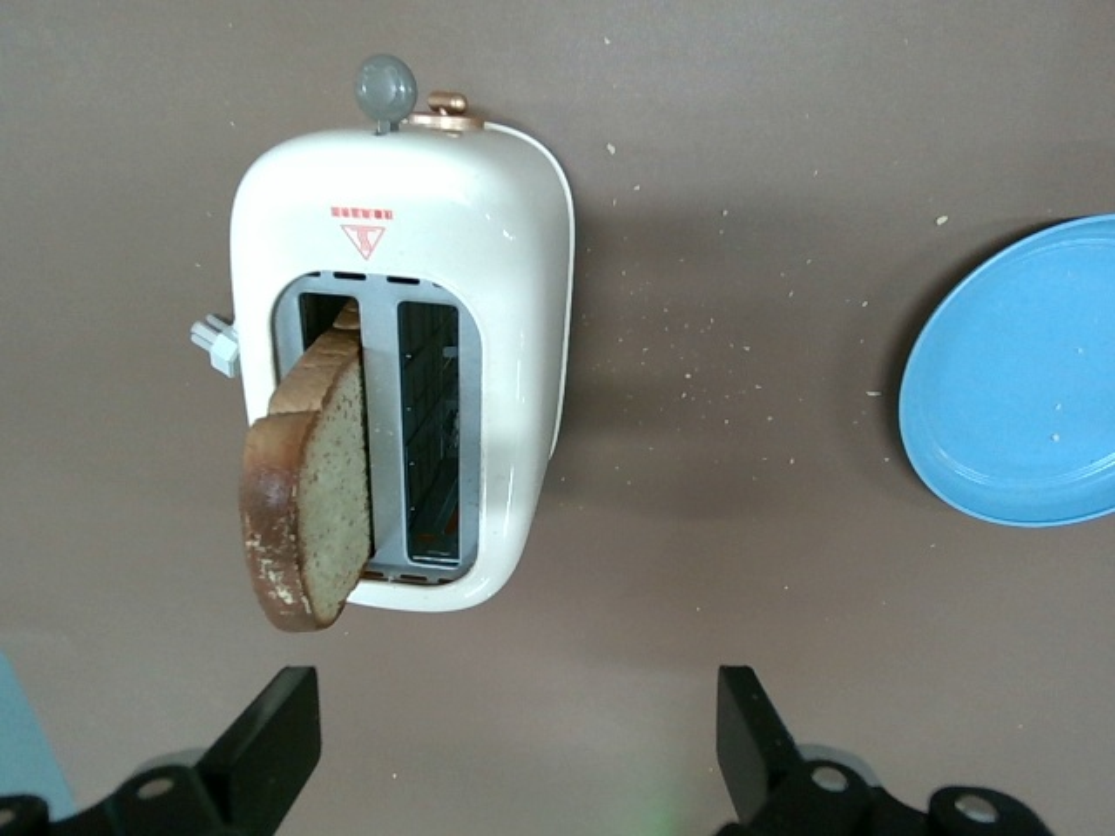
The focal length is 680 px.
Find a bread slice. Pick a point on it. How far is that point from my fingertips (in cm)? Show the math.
Where the fingertips would meet: at (520, 681), depth ≈ 16.4 cm
Bread slice: at (304, 479), depth ≈ 23.3 cm
Ahead = object depth − fingertip depth = 23.3 − 16.4 = 6.9 cm
Right of the fingertips ≈ -7.9 cm
Down from the fingertips ≈ -4.4 cm
Distance = √(ahead² + right² + down²) = √(6.9² + (-7.9)² + (-4.4)²) = 11.4 cm
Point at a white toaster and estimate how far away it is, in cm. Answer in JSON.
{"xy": [431, 218], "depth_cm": 25.2}
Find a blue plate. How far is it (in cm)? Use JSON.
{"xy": [1007, 384], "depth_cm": 41.9}
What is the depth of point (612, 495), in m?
0.482
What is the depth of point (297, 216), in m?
0.254
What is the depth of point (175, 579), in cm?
54.8
